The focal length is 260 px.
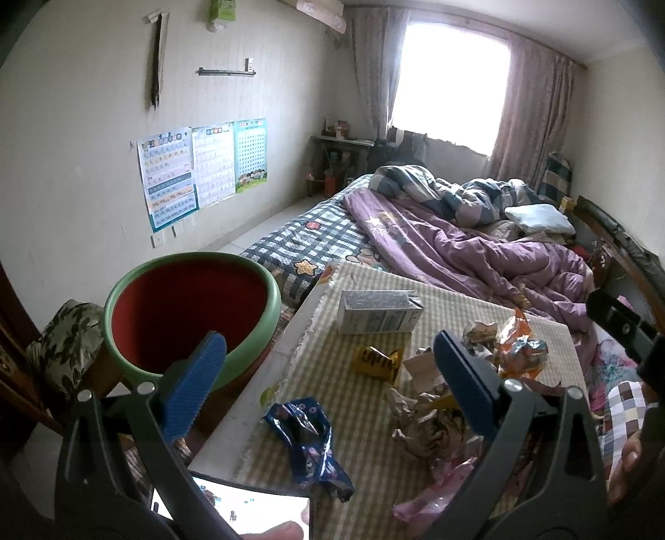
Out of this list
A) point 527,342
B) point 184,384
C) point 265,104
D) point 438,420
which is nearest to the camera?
point 184,384

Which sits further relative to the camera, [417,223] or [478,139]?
[478,139]

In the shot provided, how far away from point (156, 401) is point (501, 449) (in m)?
0.096

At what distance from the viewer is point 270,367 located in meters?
0.270

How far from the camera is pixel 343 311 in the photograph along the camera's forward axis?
0.306 metres

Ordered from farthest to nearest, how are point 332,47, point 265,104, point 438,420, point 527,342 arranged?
1. point 332,47
2. point 265,104
3. point 527,342
4. point 438,420

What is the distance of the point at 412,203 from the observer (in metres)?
1.506

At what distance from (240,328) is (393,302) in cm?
23.3

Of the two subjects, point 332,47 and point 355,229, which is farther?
point 332,47

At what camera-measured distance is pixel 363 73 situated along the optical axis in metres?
2.168

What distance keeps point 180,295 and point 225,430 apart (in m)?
0.218

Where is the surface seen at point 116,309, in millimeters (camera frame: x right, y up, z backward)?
(-280, -63, -243)

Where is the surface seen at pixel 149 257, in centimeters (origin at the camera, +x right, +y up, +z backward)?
(-106.7, 1.8, -122.8)

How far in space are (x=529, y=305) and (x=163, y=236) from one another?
1.919 m

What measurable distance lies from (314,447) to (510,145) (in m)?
2.822

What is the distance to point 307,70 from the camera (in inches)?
76.35

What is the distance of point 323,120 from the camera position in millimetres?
2576

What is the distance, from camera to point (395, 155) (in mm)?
2401

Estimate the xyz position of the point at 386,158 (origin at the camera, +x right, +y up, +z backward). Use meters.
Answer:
(0.554, 1.026, -2.387)

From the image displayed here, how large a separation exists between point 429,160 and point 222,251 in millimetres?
2214

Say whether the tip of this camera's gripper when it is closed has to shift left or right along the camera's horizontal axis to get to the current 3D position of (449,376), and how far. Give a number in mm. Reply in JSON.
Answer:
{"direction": "right", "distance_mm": 46}

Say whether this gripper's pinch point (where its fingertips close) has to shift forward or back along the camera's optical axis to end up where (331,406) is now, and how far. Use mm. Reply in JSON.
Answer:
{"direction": "forward", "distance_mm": 107}

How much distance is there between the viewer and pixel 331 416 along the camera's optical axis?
0.227 meters

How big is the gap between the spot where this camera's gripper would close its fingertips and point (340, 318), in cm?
19.3

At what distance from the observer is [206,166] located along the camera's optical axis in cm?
144.0

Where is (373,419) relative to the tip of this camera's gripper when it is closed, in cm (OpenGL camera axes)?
(4.4, -13.0, -9.6)

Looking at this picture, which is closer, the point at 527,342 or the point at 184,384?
the point at 184,384
